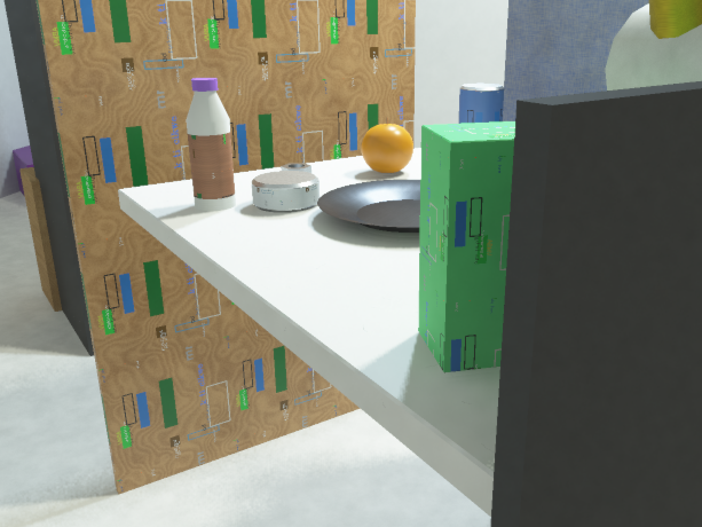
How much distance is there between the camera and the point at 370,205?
87.8 centimetres

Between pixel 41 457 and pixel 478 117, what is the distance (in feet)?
4.033

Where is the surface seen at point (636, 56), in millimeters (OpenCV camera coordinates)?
(207, -150, 506)

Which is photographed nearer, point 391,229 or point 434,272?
point 434,272

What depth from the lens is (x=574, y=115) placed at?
0.288 metres

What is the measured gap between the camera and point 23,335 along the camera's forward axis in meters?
2.238

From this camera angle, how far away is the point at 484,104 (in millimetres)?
1152

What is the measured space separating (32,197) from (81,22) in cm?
123.6

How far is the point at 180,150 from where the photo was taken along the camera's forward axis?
53.31 inches

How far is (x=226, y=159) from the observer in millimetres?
869

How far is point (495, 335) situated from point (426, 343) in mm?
61

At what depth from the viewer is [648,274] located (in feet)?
1.145

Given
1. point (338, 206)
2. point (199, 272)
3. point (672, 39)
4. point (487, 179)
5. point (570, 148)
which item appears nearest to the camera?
point (570, 148)

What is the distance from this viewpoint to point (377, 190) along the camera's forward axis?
0.914 meters

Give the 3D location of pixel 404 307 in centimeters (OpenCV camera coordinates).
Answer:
(4.5, 3.7, 59.1)

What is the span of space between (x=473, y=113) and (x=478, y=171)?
0.758 meters
